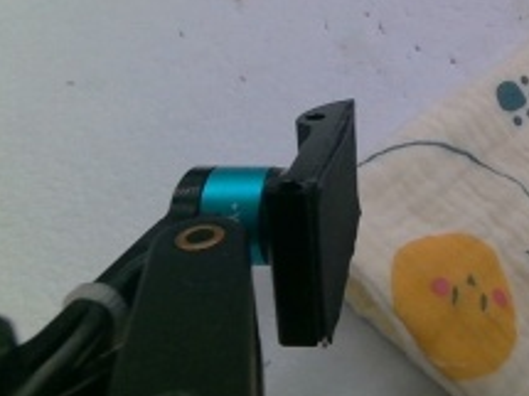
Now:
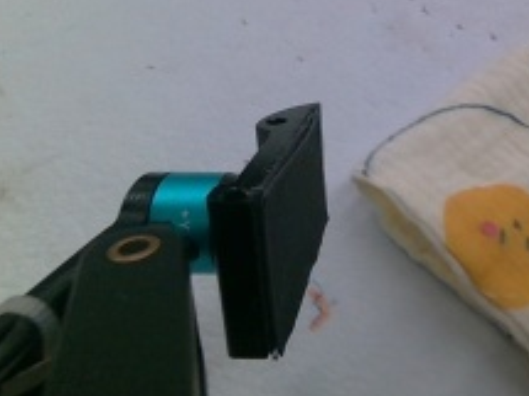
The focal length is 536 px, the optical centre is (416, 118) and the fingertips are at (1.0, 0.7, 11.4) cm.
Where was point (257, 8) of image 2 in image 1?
[196, 19]
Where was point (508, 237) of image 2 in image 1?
[461, 295]
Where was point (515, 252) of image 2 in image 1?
[468, 312]
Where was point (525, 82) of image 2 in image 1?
[485, 117]
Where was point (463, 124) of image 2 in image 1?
[417, 163]
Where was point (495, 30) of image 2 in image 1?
[455, 54]
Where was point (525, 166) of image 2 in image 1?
[482, 211]
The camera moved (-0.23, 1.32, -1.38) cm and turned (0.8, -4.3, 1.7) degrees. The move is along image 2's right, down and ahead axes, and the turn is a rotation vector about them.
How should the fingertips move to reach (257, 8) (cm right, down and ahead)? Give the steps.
Match in image 1: (196, 19)
Lens distortion: small
Corrected for the turn = (196, 19) rotated by (-0.8, 4.3, -1.7) degrees = (240, 35)
Disparity in y = 35 - 8 = 27 px
Pixels from centre = 35 - 118 = -83 px
Depth = (focal length * move down - pixels from centre * move ahead) / disparity = (536 * 1.32 - (-83) * (-1.38)) / 27 = (707.52 - 114.54) / 27 = 592.98 / 27 = 22.0 cm
Right of the camera = (x - centre x) * depth / focal length = (257 - 416) * 22.0 / 536 = -6.5 cm
Down from the camera = (y - centre y) * depth / focal length = (8 - 118) * 22.0 / 536 = -4.5 cm
From the fingertips = (right, down, depth) - fingertips = (-6.5, -4.5, 22.0) - (1.0, 0.7, 11.4) = (-7.5, -5.2, 10.6) cm
Between the fingers? no
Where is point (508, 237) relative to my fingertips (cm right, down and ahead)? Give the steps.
Match in image 1: (461, 295)
Lens distortion: small
Corrected for the turn = (461, 295) rotated by (-0.8, 4.3, -1.7) degrees = (508, 303)
Disparity in y = 303 - 237 = 66 px
Pixels from centre = 303 - 118 = 185 px
Depth = (focal length * move down - pixels from centre * move ahead) / disparity = (536 * 1.32 - 185 * (-1.38)) / 66 = (707.52 - (-255.3)) / 66 = 962.82 / 66 = 14.6 cm
Right of the camera = (x - centre x) * depth / focal length = (508 - 416) * 14.6 / 536 = 2.5 cm
Down from the camera = (y - centre y) * depth / focal length = (237 - 118) * 14.6 / 536 = 3.2 cm
From the fingertips = (right, down, depth) - fingertips = (2.5, 3.2, 14.6) - (1.0, 0.7, 11.4) = (1.5, 2.5, 3.2) cm
Between the fingers? no
